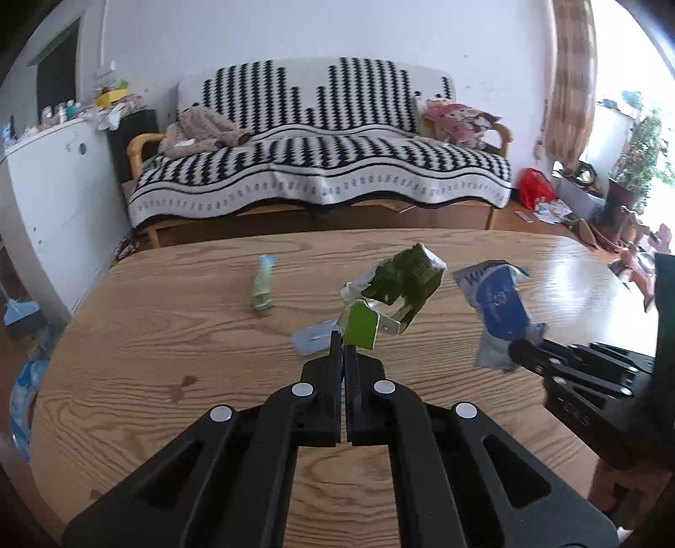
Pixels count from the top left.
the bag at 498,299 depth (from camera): 18.3 cm
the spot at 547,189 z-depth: 164.8 cm
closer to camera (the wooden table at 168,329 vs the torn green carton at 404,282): the torn green carton
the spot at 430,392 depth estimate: 22.5 cm
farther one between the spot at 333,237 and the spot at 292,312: the spot at 333,237
